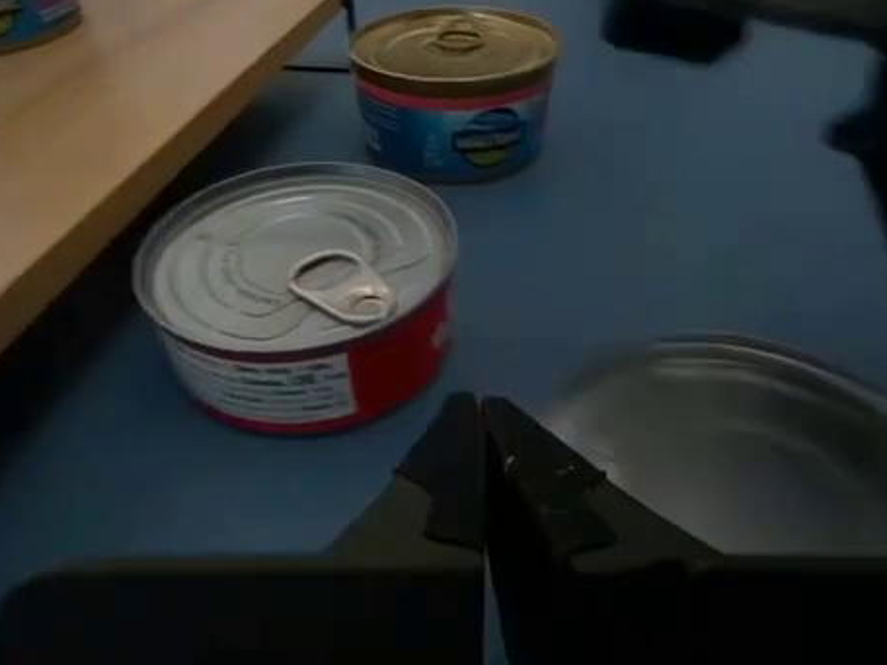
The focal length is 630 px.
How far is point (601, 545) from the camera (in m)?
0.060
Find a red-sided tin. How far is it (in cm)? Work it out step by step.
Pixel: (295, 266)
Opposite edges: (139, 299), (447, 299)
Apparent size = 447 - 139 = 308 px
Real size: about 7.6 cm
Distance = focal length * real size / apparent size = 630 * 7.6 / 308 = 15.5 cm
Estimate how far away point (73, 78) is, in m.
0.230
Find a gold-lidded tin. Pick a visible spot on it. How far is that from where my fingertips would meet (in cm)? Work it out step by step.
Where the fingertips would meet: pixel (489, 430), depth: about 11.0 cm
Gold-lidded tin: pixel (455, 63), depth: about 24.4 cm
Ahead = object depth - fingertip depth = 24.4 - 11.0 = 13.4 cm
Right of the fingertips: about -0.1 cm
Down from the fingertips: about -11.8 cm
Distance = sqrt(ahead^2 + right^2 + down^2) = sqrt(13.4^2 + (-0.1)^2 + (-11.8)^2) = 17.9 cm
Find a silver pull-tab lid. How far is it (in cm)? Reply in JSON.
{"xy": [355, 301], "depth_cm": 15.6}
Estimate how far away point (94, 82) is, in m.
0.227
